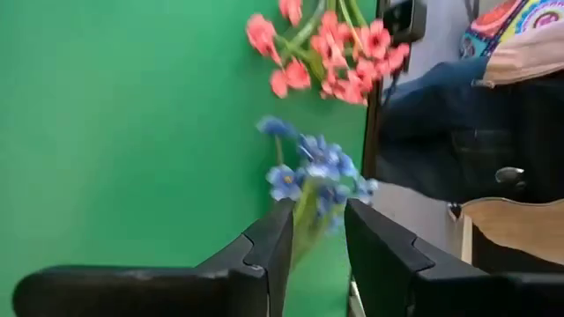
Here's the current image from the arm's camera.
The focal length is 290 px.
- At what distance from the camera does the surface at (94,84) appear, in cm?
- 21.2 centimetres
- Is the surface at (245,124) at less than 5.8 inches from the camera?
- no
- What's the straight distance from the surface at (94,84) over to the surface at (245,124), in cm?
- 12.4 centimetres
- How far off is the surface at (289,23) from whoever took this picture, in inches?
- 11.7 inches
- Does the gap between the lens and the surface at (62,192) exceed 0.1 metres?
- yes
